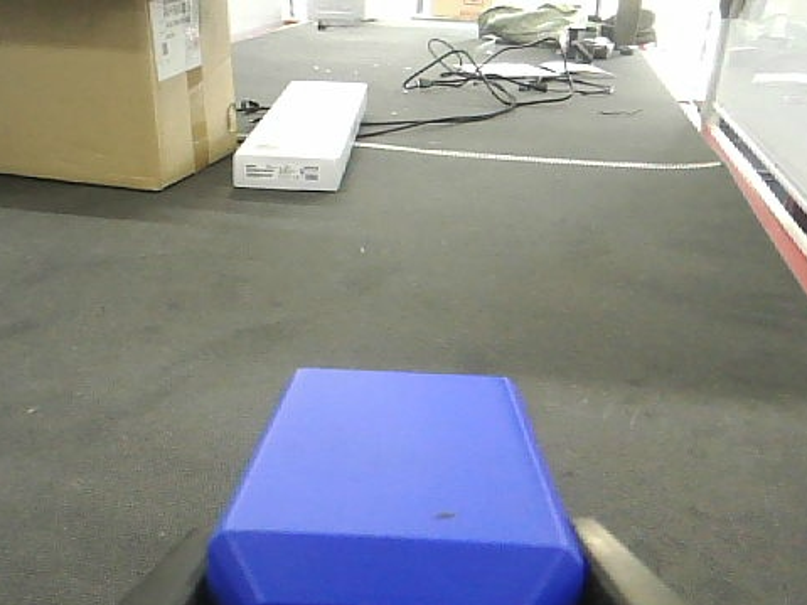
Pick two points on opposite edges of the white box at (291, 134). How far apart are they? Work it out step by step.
Actual size ≈ 14.5 cm
Endpoints: (251, 132), (354, 138)
Size in the image = √((354 - 251)² + (138 - 132)²) = 103 px
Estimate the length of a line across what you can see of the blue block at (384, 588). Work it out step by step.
Actual size ≈ 4.3 cm
Endpoints: (209, 588), (580, 588)
Size in the image = 580 - 209 = 371 px
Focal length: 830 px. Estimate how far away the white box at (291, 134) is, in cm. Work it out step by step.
Depth = focal length · actual size / size in the image = 830 · 14.5 / 103 = 116.8 cm
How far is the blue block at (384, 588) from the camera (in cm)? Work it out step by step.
Depth = focal length · actual size / size in the image = 830 · 4.3 / 371 = 9.6 cm
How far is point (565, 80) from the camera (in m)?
1.985
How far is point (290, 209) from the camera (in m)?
1.024
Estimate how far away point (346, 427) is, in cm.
12.9
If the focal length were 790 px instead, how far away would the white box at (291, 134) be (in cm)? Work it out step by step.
Depth = focal length · actual size / size in the image = 790 · 14.5 / 103 = 111.2 cm
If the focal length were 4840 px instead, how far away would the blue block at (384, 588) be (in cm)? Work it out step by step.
Depth = focal length · actual size / size in the image = 4840 · 4.3 / 371 = 56.1 cm
